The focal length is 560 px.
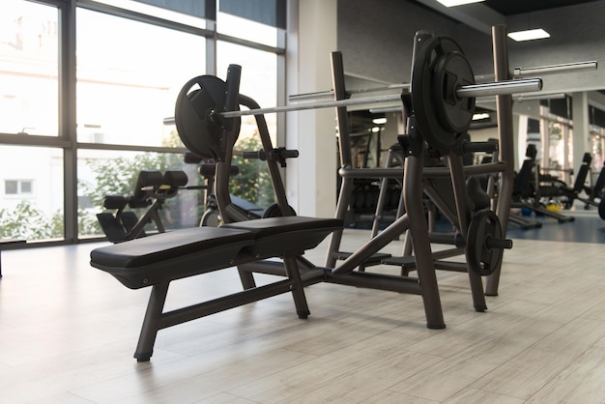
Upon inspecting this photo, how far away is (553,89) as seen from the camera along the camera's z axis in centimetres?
839

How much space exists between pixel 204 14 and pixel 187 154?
9.05 ft

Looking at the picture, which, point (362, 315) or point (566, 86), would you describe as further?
point (566, 86)

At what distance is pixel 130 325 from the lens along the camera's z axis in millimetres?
2207

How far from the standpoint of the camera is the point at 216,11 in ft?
20.9

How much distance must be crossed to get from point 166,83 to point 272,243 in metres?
4.57

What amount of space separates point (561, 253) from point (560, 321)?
2.36 metres

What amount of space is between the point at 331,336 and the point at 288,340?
161 millimetres

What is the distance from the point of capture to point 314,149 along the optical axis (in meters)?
6.66

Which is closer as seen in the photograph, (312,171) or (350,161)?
(350,161)

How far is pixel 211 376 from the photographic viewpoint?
63.5 inches

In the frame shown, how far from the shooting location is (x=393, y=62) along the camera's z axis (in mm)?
8672

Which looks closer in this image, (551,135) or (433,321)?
(433,321)

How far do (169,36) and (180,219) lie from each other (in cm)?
204

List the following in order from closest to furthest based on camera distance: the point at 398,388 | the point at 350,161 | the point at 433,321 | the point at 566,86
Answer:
the point at 398,388
the point at 433,321
the point at 350,161
the point at 566,86

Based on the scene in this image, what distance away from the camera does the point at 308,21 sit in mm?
6793

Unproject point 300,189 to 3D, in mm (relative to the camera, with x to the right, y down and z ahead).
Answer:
(-30, -150, 6906)

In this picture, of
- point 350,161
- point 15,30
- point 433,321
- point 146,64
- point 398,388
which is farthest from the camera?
point 146,64

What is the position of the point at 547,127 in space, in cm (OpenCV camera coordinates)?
(388, -119, 882)

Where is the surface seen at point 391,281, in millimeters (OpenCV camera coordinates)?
(369, 329, 2299)

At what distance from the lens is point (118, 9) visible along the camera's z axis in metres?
5.53

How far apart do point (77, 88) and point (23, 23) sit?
0.70m

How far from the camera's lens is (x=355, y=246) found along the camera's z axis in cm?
495
